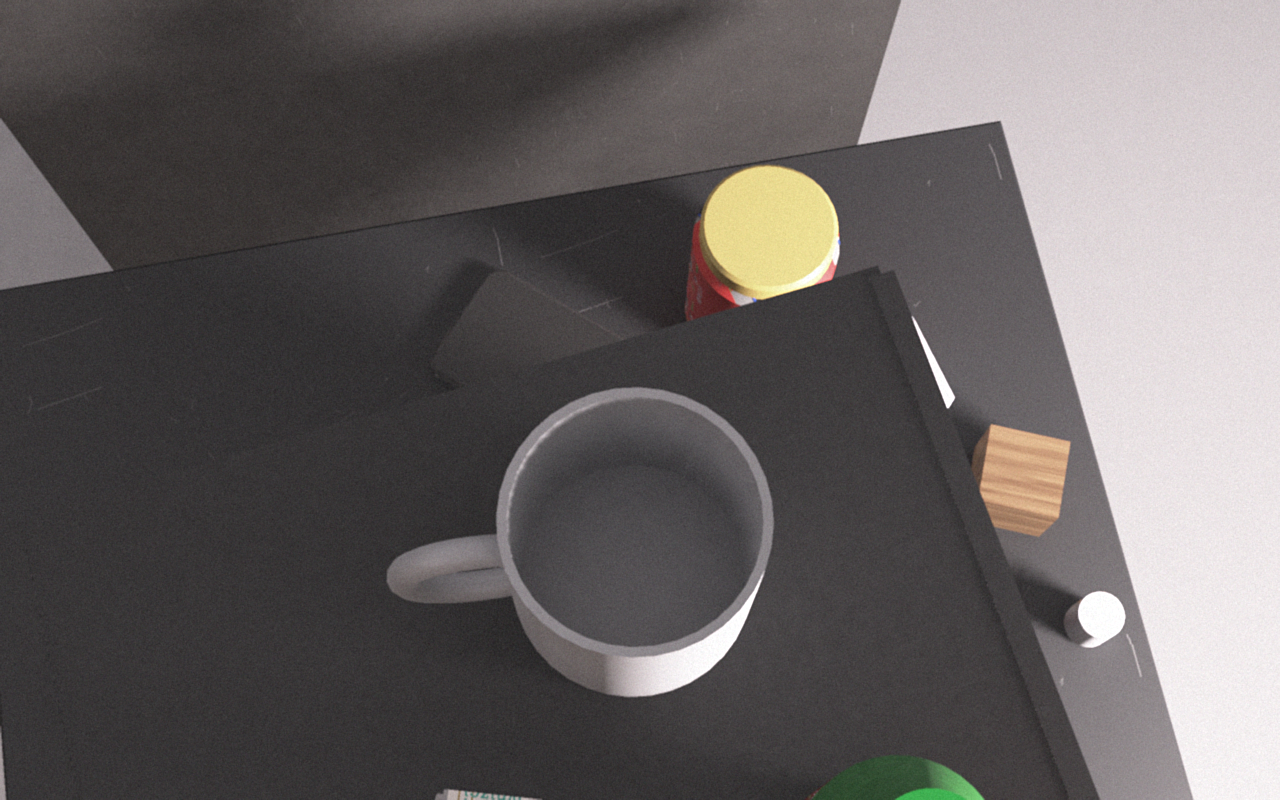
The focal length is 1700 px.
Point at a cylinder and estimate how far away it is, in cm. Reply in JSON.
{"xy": [1094, 619], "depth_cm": 87.3}
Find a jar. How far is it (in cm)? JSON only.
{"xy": [760, 239], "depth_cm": 83.7}
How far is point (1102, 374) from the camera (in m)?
1.883
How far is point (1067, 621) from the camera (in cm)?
89.4
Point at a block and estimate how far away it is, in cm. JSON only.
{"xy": [1020, 478], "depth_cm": 88.2}
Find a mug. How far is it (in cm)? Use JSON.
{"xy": [617, 542], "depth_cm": 57.3}
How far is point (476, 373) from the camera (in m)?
0.931
